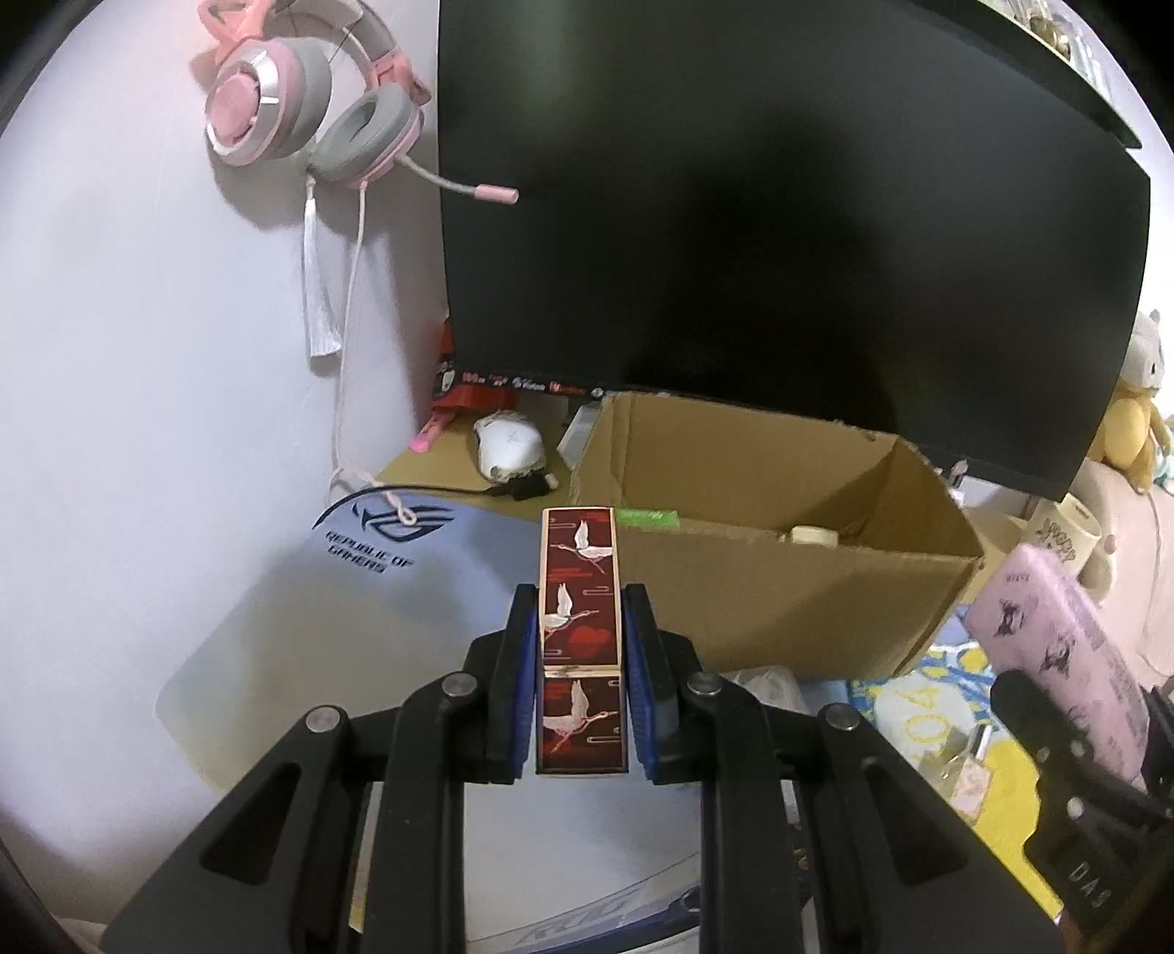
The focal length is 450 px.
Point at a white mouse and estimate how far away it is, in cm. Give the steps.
Pixel: (511, 448)
Endpoints: (477, 457), (538, 431)
Span in pixels = √((538 − 477)² + (457 − 431)²) = 66 px
True span ≈ 6.1 cm
Depth = focal length × true span / span in pixels = 450 × 6.1 / 66 = 41.6 cm
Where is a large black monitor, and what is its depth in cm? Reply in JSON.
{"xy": [870, 213], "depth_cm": 20.6}
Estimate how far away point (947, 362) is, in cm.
24.2
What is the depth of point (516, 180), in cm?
25.7
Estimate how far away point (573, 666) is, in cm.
9.8
